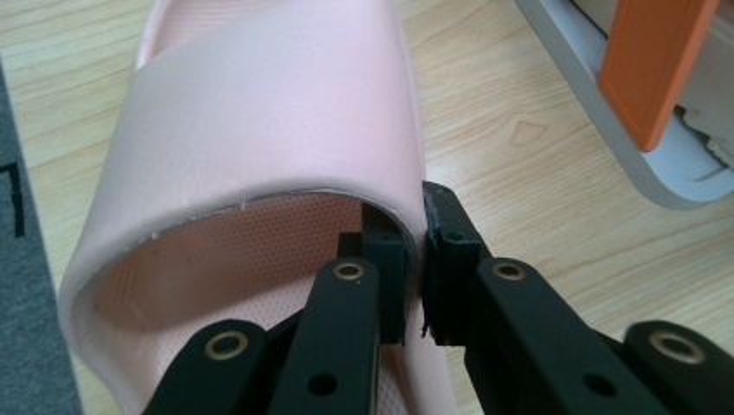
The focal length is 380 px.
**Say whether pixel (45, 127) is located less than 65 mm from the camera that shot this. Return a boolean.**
false

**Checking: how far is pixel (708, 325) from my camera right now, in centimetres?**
From where the picture was taken, pixel (708, 325) is about 15.8 cm away.

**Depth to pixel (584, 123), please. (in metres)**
The range from the camera to pixel (584, 123) is 0.177 m.

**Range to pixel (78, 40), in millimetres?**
The z-distance from the camera to pixel (78, 40) is 162 mm.

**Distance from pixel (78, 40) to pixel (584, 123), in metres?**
In the real scene, pixel (584, 123) and pixel (78, 40) are separated by 0.231 m, point to point.

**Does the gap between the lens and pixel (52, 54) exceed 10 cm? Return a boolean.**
true

